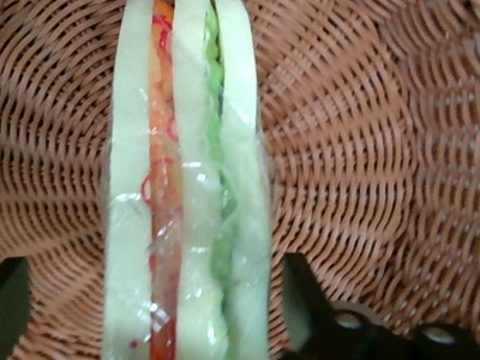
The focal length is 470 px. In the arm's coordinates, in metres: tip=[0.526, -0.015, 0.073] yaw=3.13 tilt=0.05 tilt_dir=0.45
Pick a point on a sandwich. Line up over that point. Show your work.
Sandwich: pixel (186, 215)
Where the gripper would land: (183, 263)
Gap right in the picture: about 0.004 m
Gap up in the picture: about 0.029 m
Picture right, in the arm's axes = (cos(yaw), sin(yaw)) = (cos(3.13), sin(3.13)) = (-1.000, 0.012)
Picture up, in the arm's axes = (-sin(yaw), cos(yaw)) = (-0.012, -1.000)
Move = gap right * picture right + gap up * picture up = 0.004 * (-1.000, 0.012) + 0.029 * (-0.012, -1.000) = (-0.004, -0.029) m
Goal = tip + move = (0.526, -0.015) + (-0.004, -0.029) = (0.522, -0.044) m
Distance to move = sqrt((-0.004)^2 + (-0.029)^2) = 0.029 m
Lined up already (within 0.02 m)? 0.029 >= 0.02, so no
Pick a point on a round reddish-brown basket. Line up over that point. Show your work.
Round reddish-brown basket: pixel (415, 144)
Where the gripper would land: (183, 263)
Gap right in the picture: about 0.101 m
Gap up in the picture: about 0.027 m
Picture right, in the arm's axes = (cos(yaw), sin(yaw)) = (cos(3.13), sin(3.13)) = (-1.000, 0.012)
Picture up, in the arm's axes = (-sin(yaw), cos(yaw)) = (-0.012, -1.000)
Move = gap right * picture right + gap up * picture up = 0.101 * (-1.000, 0.012) + 0.027 * (-0.012, -1.000) = (-0.101, -0.026) m
Goal = tip + move = (0.526, -0.015) + (-0.101, -0.026) = (0.425, -0.041) m
Distance to move = sqrt((-0.101)^2 + (-0.026)^2) = 0.104 m
Lined up already (within 0.02 m)? 0.104 >= 0.02, so no
